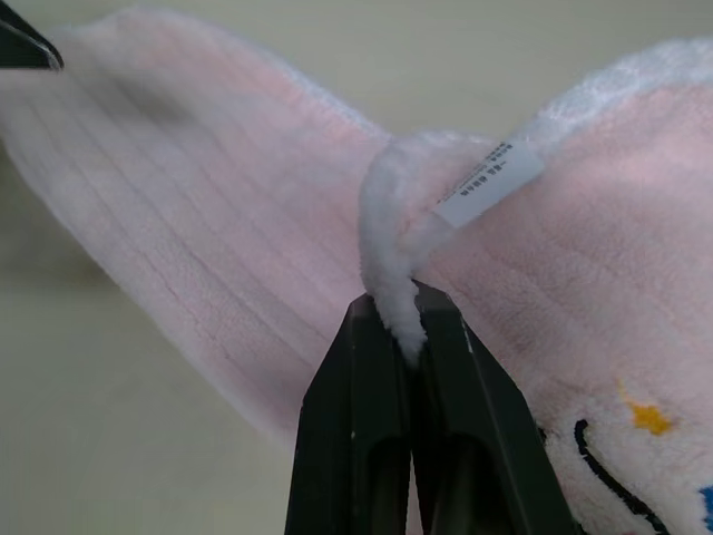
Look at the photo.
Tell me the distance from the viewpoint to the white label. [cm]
10 cm
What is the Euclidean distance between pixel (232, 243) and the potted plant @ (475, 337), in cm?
No potted plant in view, so I can't say.
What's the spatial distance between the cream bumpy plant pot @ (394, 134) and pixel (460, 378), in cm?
This photo doesn't show any cream bumpy plant pot.
